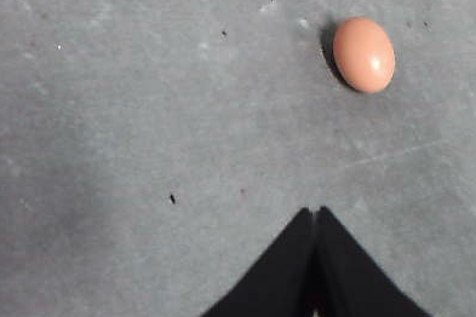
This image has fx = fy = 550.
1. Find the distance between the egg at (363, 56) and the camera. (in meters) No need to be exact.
0.40 m
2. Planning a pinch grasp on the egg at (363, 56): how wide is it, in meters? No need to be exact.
0.05 m
